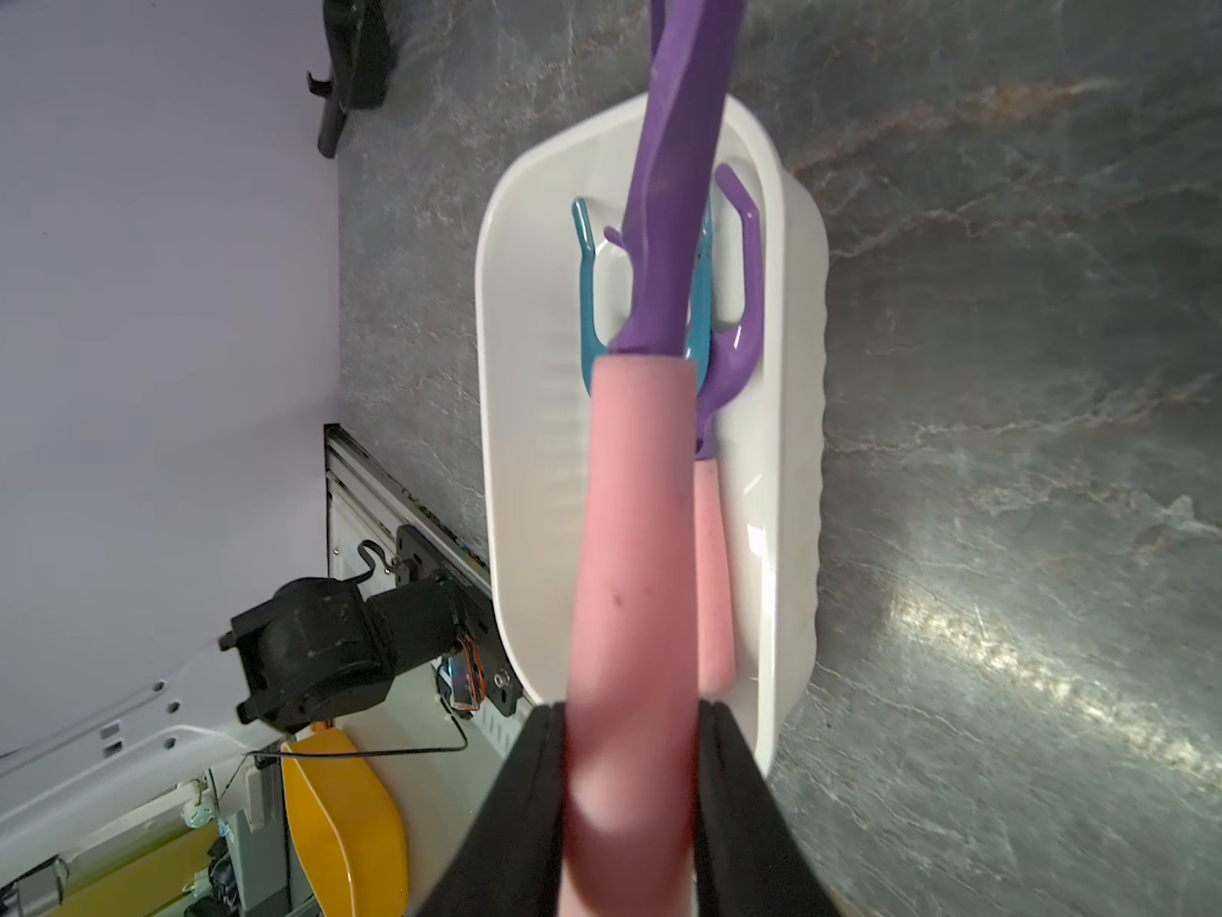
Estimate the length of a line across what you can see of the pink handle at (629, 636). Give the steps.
True span: about 1.8 cm
Edge pixels: (572, 635), (696, 638)
Span in pixels = sqrt((696 - 572)^2 + (638 - 635)^2) = 124 px
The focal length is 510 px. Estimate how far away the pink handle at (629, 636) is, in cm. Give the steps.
Depth = focal length * true span / span in pixels = 510 * 1.8 / 124 = 7.4 cm
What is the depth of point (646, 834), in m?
0.07
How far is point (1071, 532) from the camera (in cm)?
16.1
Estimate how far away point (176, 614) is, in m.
0.57
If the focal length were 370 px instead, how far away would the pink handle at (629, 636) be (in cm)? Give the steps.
Depth = focal length * true span / span in pixels = 370 * 1.8 / 124 = 5.4 cm
